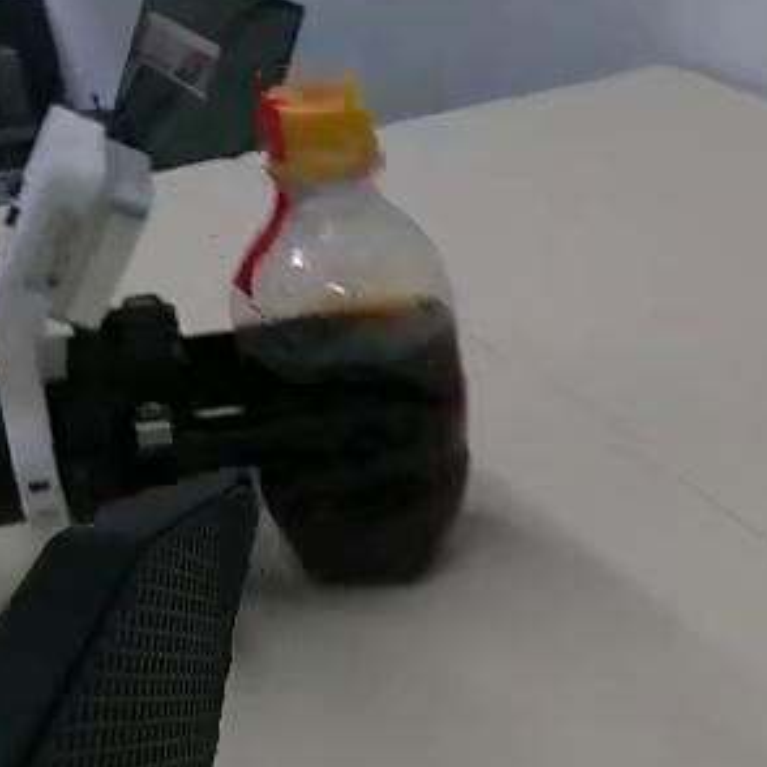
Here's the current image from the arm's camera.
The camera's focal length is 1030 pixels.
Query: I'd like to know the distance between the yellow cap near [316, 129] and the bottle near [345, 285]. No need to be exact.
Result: 44 mm
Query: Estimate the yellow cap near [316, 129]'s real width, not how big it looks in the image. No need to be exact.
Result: 31 mm
